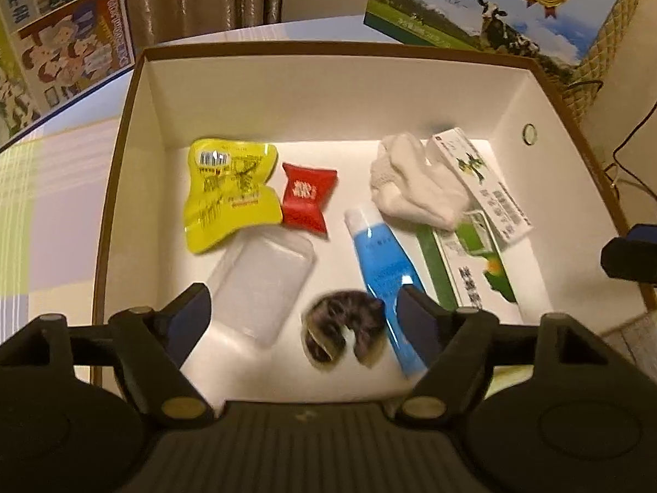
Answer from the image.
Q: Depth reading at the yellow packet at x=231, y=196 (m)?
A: 0.325
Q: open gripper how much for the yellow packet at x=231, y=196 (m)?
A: 0.074
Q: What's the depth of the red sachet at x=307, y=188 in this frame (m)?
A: 0.331
